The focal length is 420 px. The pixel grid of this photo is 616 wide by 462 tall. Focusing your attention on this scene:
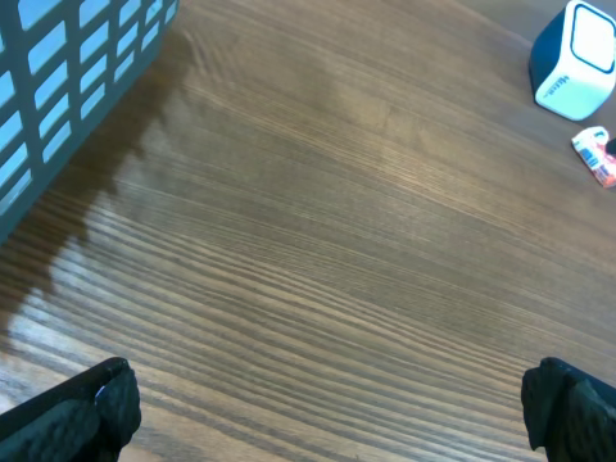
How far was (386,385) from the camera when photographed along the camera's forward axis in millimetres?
284

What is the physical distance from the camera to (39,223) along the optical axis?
265 millimetres

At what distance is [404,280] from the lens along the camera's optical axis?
0.330 m

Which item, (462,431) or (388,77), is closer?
(462,431)

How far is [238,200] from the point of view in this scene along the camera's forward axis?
31.7cm

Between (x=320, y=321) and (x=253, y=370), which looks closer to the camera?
(x=253, y=370)

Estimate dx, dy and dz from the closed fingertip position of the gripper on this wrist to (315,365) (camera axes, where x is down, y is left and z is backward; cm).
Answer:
(5.5, 0.1, -18.1)

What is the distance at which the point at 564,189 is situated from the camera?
456 mm

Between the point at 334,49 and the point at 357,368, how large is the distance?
32.8cm

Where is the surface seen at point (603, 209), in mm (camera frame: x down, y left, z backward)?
(-25, -348, -463)

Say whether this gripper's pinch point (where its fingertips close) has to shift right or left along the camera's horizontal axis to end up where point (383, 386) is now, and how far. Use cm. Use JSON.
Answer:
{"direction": "right", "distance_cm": 4.6}

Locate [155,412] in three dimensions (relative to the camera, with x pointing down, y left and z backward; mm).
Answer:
(101, 84, -237)

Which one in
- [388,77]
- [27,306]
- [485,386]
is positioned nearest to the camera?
[27,306]

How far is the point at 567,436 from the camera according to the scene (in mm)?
79

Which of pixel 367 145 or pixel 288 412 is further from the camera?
pixel 367 145

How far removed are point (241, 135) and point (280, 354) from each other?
18.0cm

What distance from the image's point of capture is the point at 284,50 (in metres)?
0.415

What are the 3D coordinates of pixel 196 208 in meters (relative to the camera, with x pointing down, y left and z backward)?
(-0.016, 0.079, -0.303)

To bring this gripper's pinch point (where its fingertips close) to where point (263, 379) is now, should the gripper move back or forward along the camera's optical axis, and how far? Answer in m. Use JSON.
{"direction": "forward", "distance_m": 0.167}

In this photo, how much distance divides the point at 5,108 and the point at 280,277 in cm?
18.0

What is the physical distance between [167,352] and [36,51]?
16.6 centimetres

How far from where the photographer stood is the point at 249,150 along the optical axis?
34.2 centimetres

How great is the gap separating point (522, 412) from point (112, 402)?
31.6 centimetres

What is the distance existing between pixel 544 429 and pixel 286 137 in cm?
30.9

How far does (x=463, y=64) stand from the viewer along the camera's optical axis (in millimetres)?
509

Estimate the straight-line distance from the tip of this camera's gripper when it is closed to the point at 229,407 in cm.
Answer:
17.7

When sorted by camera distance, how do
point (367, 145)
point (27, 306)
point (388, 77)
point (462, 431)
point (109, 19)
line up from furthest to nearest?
point (388, 77) → point (367, 145) → point (462, 431) → point (27, 306) → point (109, 19)
